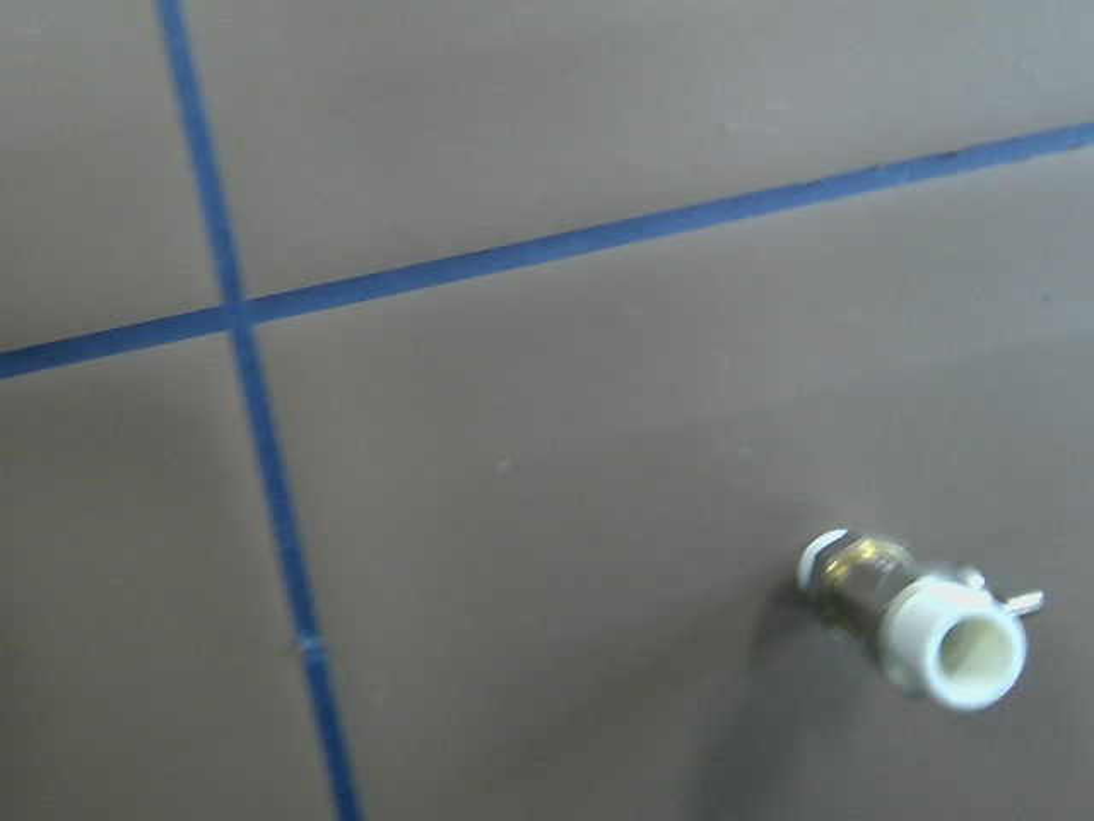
the PPR valve - width: 39 millimetres
the PPR valve depth: 243 millimetres
